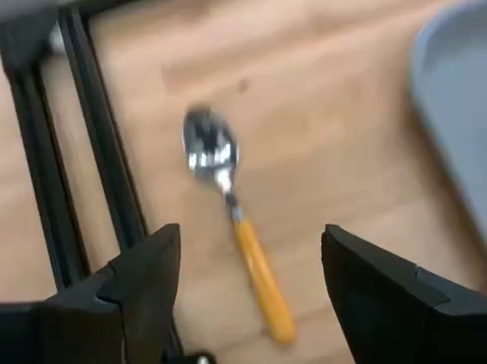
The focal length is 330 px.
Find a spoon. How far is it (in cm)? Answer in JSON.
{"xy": [209, 139], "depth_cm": 28.6}
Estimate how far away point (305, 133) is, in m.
0.284
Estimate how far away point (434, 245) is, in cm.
25.9
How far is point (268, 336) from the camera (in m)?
0.255
